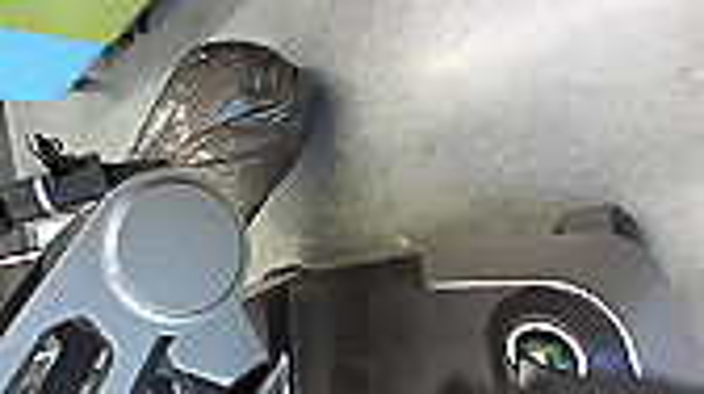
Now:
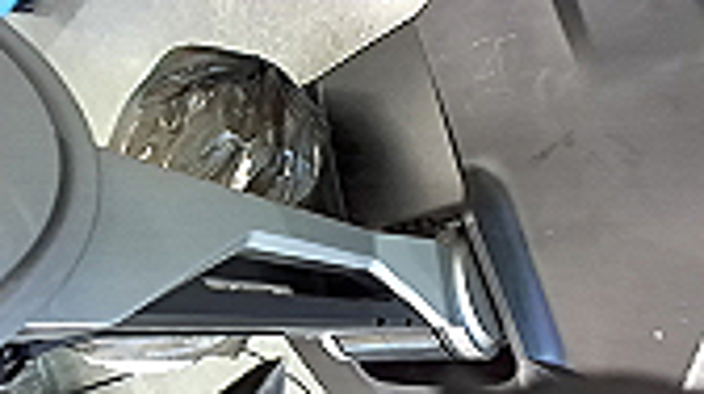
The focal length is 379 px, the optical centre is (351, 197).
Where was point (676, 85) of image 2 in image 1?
out of view
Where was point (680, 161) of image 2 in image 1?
out of view
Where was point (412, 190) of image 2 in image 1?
out of view
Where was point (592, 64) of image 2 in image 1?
out of view
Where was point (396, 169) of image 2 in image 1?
out of view
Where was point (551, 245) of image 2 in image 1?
out of view
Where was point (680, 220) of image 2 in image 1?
out of view
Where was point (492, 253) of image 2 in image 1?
out of view
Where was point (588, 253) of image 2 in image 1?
out of view
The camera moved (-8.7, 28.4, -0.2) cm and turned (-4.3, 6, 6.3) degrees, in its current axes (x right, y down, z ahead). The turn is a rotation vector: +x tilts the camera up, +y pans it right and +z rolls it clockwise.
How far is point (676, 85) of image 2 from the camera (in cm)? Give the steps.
Match in image 1: out of view, so can't triangulate
Estimated depth: about 29.5 cm
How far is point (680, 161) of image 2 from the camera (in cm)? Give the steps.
Match in image 1: out of view, so can't triangulate
Estimated depth: about 29.8 cm
